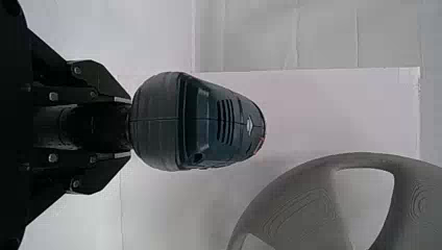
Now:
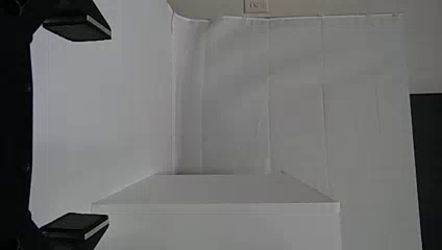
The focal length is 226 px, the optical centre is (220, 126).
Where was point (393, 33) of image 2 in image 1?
out of view
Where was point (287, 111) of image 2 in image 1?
[316, 47]
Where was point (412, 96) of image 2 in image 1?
out of view
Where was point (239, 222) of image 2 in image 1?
[293, 92]
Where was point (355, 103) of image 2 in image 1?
[395, 37]
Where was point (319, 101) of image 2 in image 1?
[353, 35]
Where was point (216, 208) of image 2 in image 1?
[266, 76]
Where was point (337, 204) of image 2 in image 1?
[416, 69]
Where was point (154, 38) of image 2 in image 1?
out of view
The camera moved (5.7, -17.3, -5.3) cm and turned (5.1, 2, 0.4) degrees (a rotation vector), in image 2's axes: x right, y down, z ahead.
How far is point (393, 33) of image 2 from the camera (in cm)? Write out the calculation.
Same point in image 1: out of view, so can't triangulate
Depth ≈ 99.0 cm
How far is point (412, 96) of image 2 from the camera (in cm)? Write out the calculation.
Same point in image 1: out of view, so can't triangulate
Depth ≈ 101.7 cm
